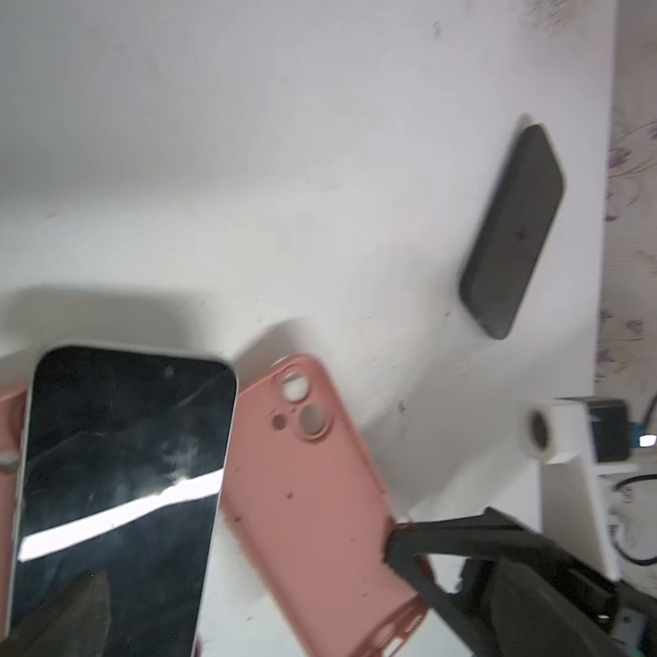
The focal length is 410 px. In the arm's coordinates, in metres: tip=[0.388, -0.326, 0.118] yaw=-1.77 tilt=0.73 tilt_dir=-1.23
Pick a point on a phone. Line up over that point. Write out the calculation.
Phone: at (130, 415)
Going straight down, the gripper lands at: (183, 477)
Gap right in the picture ≈ -0.018 m
Gap up in the picture ≈ 0.026 m
Picture right, in the arm's axes = (cos(yaw), sin(yaw)) = (cos(-1.77), sin(-1.77)) = (-0.198, -0.980)
Picture up, in the arm's axes = (-sin(yaw), cos(yaw)) = (0.980, -0.198)
Move = gap right × picture right + gap up × picture up = -0.018 × (-0.198, -0.980) + 0.026 × (0.980, -0.198) = (0.029, 0.012) m
New position = tip + move = (0.388, -0.326) + (0.029, 0.012) = (0.417, -0.314) m
Distance to move = √(0.029² + 0.012²) = 0.031 m
Lined up to begin with (within 0.02 m)? 0.031 ≥ 0.02, so no
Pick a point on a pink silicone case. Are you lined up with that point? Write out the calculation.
Pink silicone case: at (303, 491)
Going straight down, the gripper lands at: (183, 477)
Gap right in the picture ≈ 0.067 m
Gap up in the picture ≈ -0.026 m
Picture right, in the arm's axes = (cos(yaw), sin(yaw)) = (cos(-1.77), sin(-1.77)) = (-0.198, -0.980)
Picture up, in the arm's axes = (-sin(yaw), cos(yaw)) = (0.980, -0.198)
Move = gap right × picture right + gap up × picture up = 0.067 × (-0.198, -0.980) + (-0.026) × (0.980, -0.198) = (-0.039, -0.061) m
New position = tip + move = (0.388, -0.326) + (-0.039, -0.061) = (0.349, -0.387) m
Distance to move = √((-0.039)² + (-0.061)²) = 0.072 m
Lined up (within 0.02 m)? 0.072 ≥ 0.02, so no
